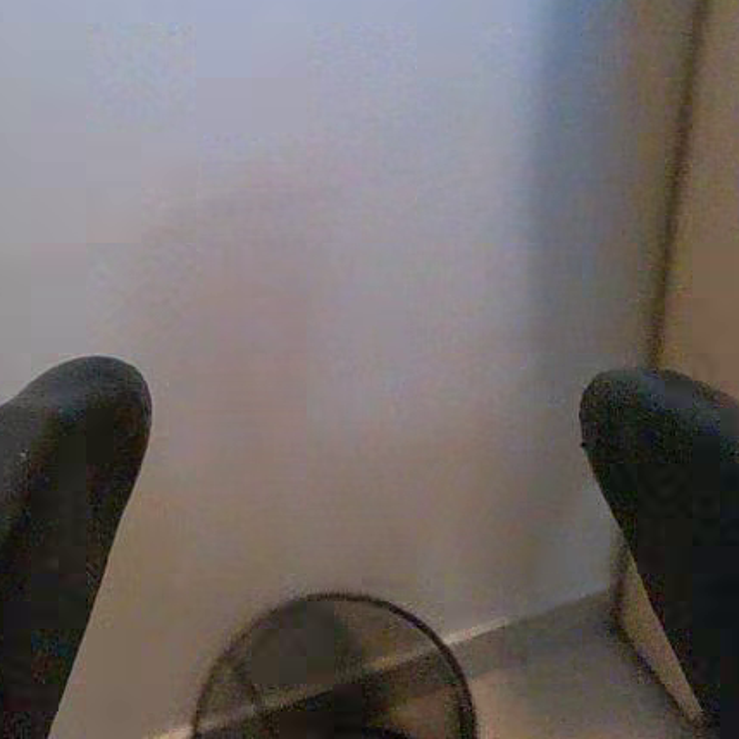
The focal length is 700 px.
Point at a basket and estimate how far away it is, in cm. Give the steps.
Position in the image: (333, 679)
Edges: (212, 665), (459, 665)
Apparent span = 459 - 212 = 247 px
True span: about 26.6 cm
Depth = focal length * true span / apparent span = 700 * 26.6 / 247 = 75.4 cm
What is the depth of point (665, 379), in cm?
9.2
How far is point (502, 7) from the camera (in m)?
0.425
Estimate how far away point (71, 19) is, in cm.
36.7
